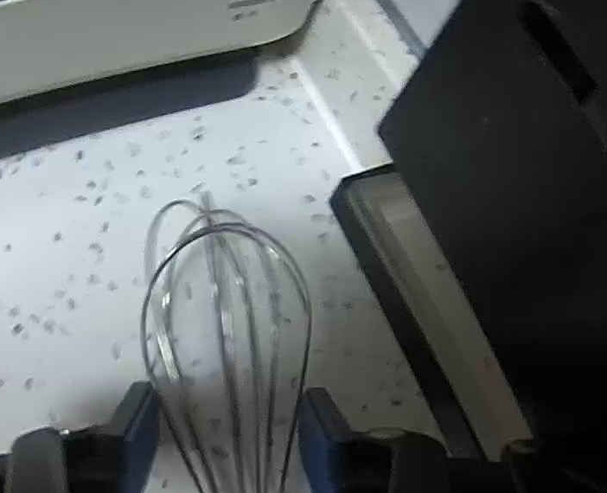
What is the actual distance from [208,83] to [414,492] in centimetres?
16.2

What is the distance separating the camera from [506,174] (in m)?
0.11

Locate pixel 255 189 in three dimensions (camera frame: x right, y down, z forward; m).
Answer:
(-0.015, -0.018, 0.205)

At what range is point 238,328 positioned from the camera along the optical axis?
0.18 m

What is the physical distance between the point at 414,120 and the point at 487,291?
0.115ft

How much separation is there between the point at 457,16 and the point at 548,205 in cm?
3.4

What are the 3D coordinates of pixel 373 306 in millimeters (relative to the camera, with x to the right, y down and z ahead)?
(22, 19, 200)

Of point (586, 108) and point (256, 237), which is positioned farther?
point (256, 237)

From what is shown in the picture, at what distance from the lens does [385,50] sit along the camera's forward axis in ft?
0.63

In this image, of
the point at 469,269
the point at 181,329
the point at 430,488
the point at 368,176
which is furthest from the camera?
the point at 181,329

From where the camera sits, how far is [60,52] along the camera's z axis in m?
0.16

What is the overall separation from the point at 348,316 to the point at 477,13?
116mm

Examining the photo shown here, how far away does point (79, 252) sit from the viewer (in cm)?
17.9

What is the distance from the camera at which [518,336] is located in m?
0.12

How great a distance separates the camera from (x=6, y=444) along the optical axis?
15.1cm

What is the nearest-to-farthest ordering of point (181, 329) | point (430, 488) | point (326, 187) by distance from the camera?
1. point (430, 488)
2. point (181, 329)
3. point (326, 187)

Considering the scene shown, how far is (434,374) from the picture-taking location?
14.2cm

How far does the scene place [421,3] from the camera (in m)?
0.18

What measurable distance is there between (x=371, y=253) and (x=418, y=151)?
3.4cm

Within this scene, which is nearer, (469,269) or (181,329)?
(469,269)

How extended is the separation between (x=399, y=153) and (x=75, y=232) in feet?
0.33

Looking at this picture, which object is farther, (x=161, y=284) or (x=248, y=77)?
(x=248, y=77)

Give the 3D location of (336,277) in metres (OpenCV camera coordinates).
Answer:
(0.010, 0.009, 0.201)
